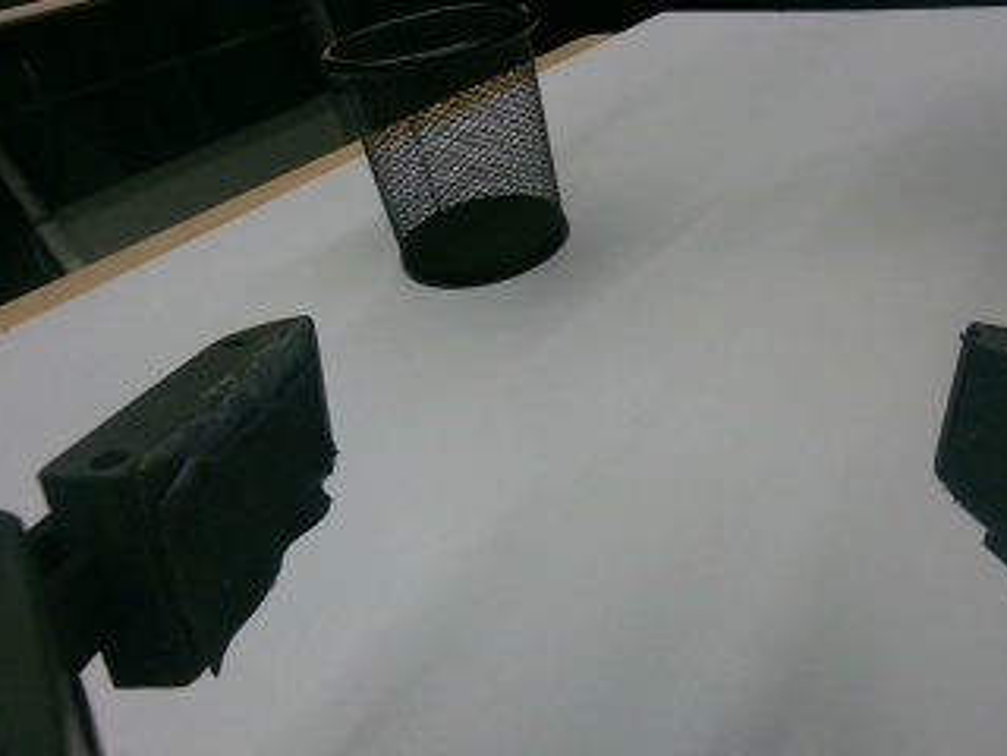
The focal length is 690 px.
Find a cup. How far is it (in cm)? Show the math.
Pixel: (461, 143)
Edge pixels: (373, 174), (543, 117)
Span in the image = √((543 - 373)² + (174 - 117)²) = 179 px
Physical span ≈ 7.7 cm
Distance = focal length × physical span / span in the image = 690 × 7.7 / 179 = 29.7 cm
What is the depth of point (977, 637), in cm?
15.1
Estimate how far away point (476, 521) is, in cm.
20.2
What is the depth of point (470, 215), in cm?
29.5
